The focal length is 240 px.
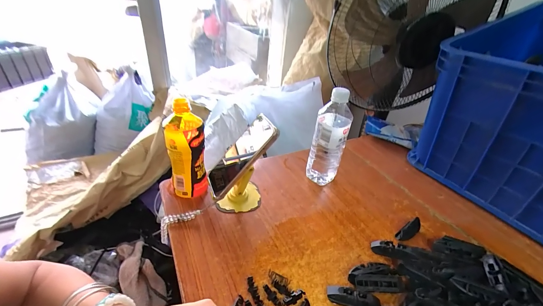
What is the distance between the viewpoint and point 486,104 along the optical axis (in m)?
0.453

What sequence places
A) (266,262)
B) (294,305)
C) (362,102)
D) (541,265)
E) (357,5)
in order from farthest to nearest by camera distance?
(362,102) > (357,5) > (541,265) > (266,262) > (294,305)

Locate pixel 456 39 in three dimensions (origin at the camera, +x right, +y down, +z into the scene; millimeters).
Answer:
(405, -247, 526)

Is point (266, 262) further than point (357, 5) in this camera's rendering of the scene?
No

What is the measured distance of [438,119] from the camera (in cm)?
55.9

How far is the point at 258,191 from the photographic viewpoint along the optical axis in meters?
0.519

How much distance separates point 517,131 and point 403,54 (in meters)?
0.296

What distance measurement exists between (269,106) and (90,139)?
87.3cm

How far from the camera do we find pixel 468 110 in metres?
0.485

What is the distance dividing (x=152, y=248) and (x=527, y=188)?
2.872 ft

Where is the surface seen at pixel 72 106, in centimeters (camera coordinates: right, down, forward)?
(-84.2, -19.9, 101.8)

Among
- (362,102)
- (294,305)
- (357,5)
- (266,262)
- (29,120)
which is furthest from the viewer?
(29,120)

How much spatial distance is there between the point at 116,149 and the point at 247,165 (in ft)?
3.101

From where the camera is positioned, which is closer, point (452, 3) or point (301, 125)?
point (452, 3)

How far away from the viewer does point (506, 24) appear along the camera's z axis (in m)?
0.576

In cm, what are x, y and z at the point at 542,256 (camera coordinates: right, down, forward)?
(49.4, 18.9, 43.8)

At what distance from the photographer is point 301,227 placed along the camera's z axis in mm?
444

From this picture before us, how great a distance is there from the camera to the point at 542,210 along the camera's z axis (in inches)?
17.57

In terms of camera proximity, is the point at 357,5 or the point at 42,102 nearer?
the point at 357,5

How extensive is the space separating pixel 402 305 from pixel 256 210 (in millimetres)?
268

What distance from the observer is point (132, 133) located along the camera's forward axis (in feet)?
3.397

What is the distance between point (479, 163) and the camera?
51.8cm

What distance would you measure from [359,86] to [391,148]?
0.207 meters
